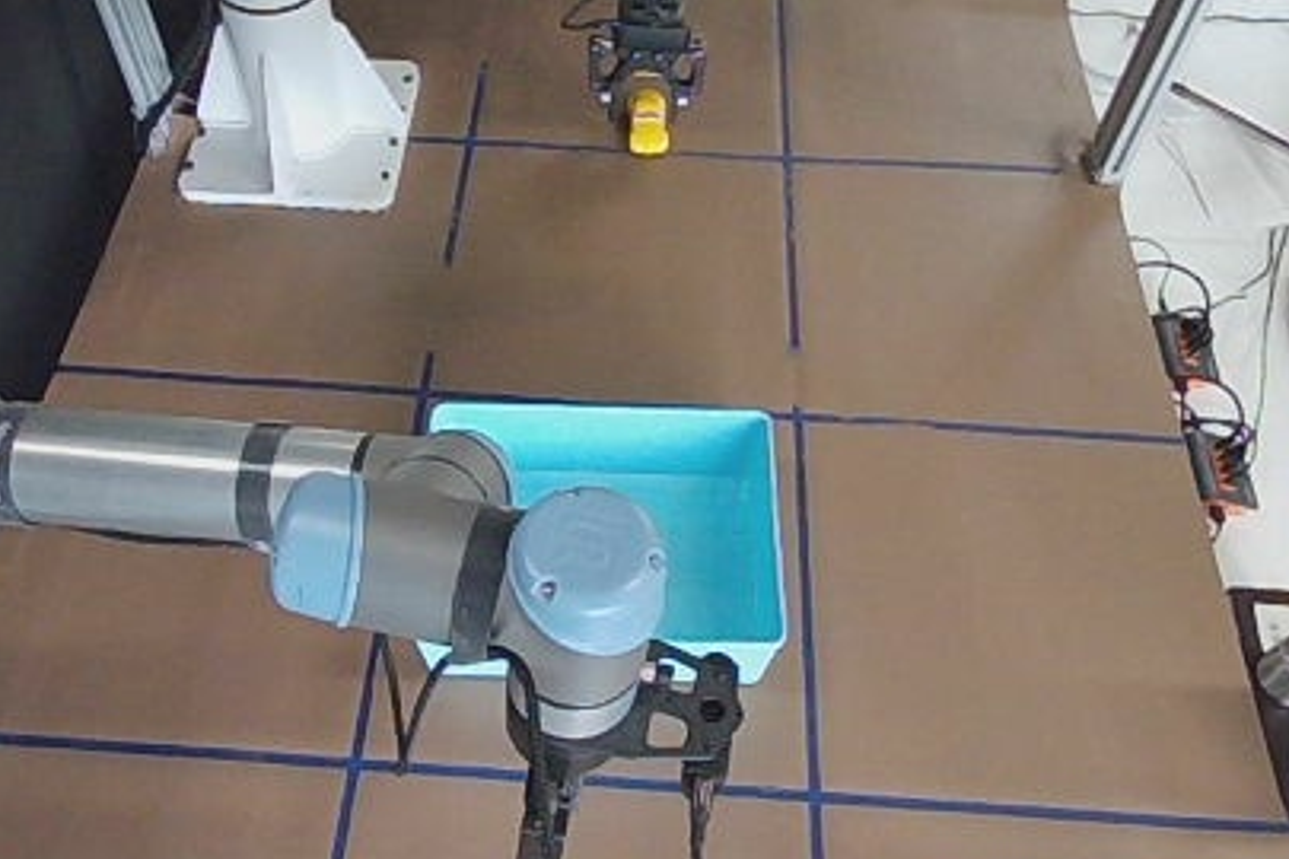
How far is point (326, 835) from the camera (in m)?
0.987
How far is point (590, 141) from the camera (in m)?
1.485
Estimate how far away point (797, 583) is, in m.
1.130
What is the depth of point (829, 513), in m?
1.170
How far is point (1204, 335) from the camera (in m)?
1.374
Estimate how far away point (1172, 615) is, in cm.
110.5
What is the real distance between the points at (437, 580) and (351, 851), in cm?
51.4
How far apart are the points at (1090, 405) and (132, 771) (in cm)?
101.2
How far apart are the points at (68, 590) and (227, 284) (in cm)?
40.2
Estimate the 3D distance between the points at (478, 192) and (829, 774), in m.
0.795
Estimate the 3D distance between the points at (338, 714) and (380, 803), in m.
0.091
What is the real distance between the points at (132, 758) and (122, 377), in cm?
43.1
